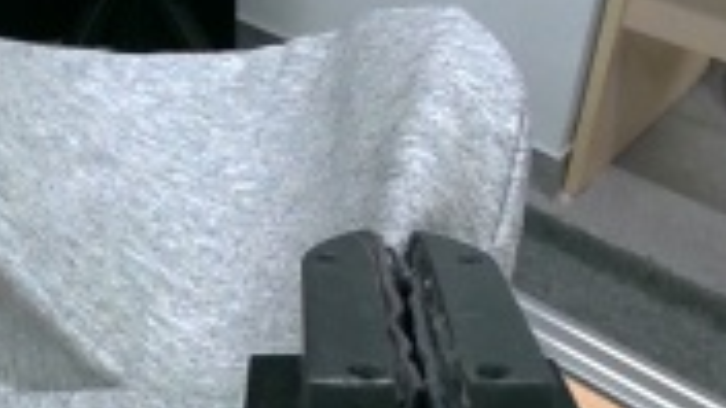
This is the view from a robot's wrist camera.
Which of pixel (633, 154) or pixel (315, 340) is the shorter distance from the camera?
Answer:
pixel (315, 340)
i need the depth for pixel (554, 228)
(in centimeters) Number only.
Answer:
149.6
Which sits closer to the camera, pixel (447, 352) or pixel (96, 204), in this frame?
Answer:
pixel (447, 352)
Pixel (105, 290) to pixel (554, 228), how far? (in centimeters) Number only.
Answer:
137.4
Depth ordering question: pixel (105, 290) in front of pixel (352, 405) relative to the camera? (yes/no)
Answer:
No
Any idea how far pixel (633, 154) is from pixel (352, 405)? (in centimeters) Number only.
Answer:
167.1
